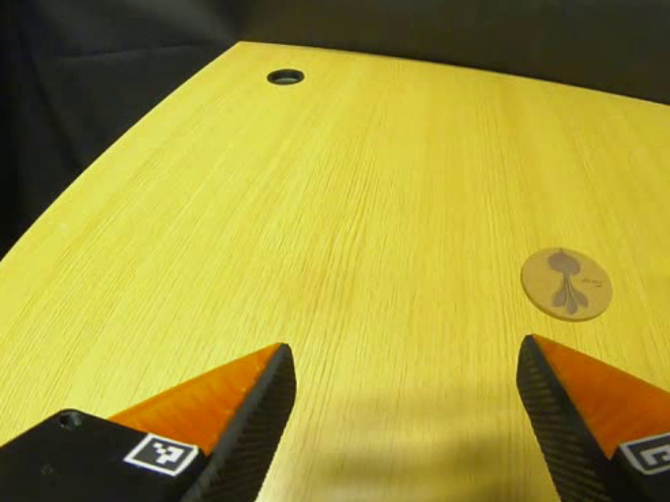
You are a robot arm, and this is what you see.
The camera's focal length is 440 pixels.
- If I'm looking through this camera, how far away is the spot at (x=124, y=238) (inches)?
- around 14.1in
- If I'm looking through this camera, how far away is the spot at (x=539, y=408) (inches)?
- around 4.5in
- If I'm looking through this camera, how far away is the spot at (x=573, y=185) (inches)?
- around 17.2in
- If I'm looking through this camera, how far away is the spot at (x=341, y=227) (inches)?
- around 15.1in
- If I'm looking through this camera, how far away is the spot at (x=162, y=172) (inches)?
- around 16.6in
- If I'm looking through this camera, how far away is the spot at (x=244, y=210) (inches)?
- around 15.4in
